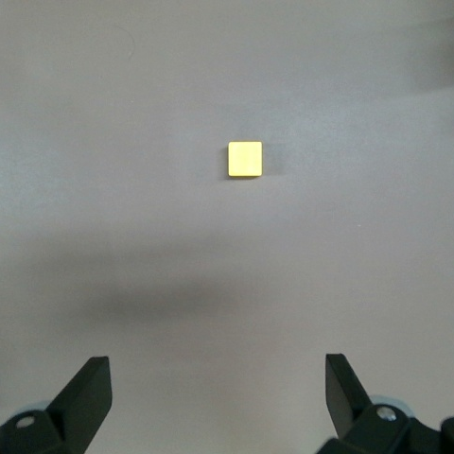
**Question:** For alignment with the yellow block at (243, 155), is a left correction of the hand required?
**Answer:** No

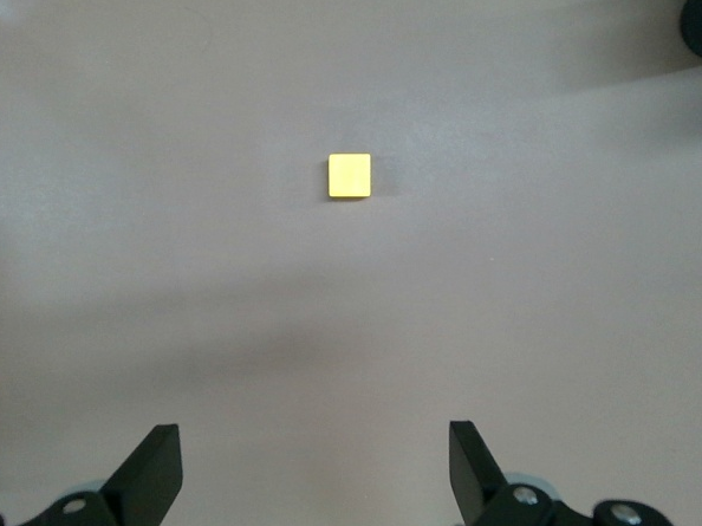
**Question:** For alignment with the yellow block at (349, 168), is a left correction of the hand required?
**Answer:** No

